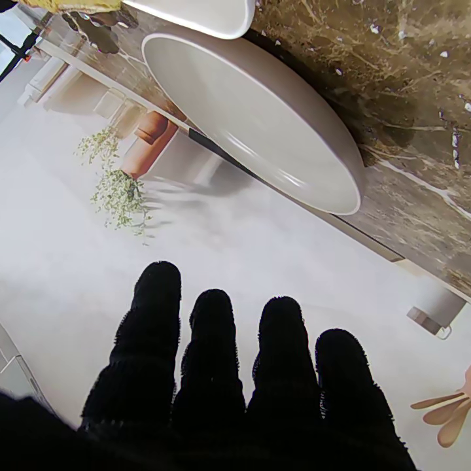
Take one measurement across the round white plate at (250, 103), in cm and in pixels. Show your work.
Real span ≈ 19.5 cm
Opposite edges: (159, 31), (361, 193)
Span in pixels = √((361 - 159)² + (193 - 31)²) = 259 px
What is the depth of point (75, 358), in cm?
76.2
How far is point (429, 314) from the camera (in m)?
0.556
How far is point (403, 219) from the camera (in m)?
0.371
